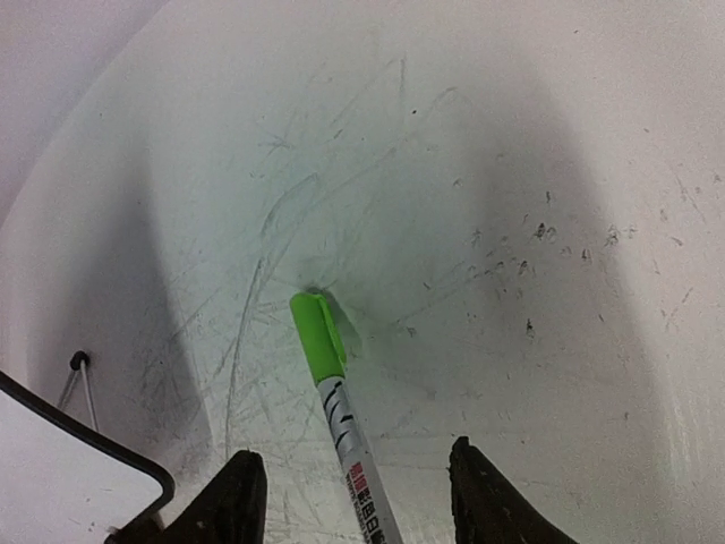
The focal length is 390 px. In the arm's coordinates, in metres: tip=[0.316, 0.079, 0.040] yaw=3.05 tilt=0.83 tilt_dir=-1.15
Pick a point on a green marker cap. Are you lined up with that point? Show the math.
Green marker cap: pixel (318, 333)
Where the gripper would land, going straight down: (419, 438)
Offset right in the picture ≈ -0.034 m
Offset up in the picture ≈ 0.039 m
Picture right, in the arm's axes = (cos(yaw), sin(yaw)) = (cos(3.05), sin(3.05)) = (-0.996, 0.091)
Picture up, in the arm's axes = (-sin(yaw), cos(yaw)) = (-0.091, -0.996)
Move = offset right × picture right + offset up × picture up = -0.034 × (-0.996, 0.091) + 0.039 × (-0.091, -0.996) = (0.030, -0.042) m
Target = tip + move = (0.316, 0.079) + (0.030, -0.042) = (0.346, 0.037) m
Distance to move = √(0.030² + (-0.042)²) = 0.052 m
Lined up (within 0.02 m)? 0.052 ≥ 0.02, so no
